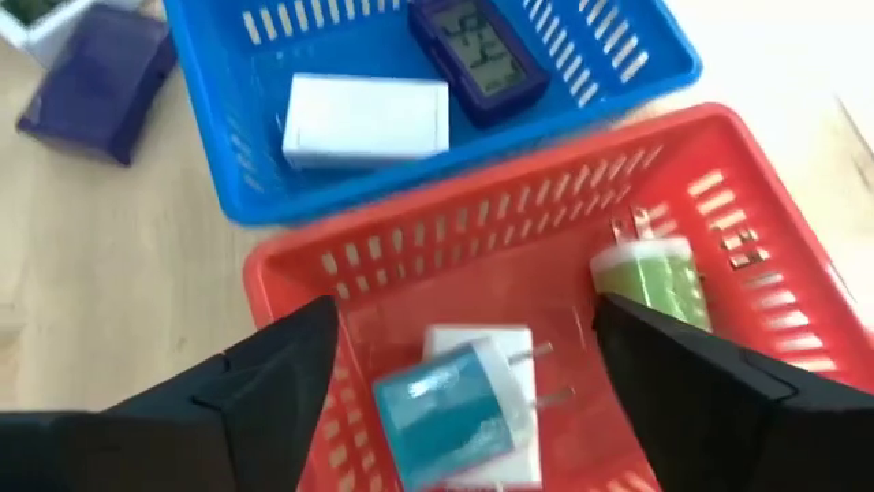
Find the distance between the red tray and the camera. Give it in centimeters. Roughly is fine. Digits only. 15
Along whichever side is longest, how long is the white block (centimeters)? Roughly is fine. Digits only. 6
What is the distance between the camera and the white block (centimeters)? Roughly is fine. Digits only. 18
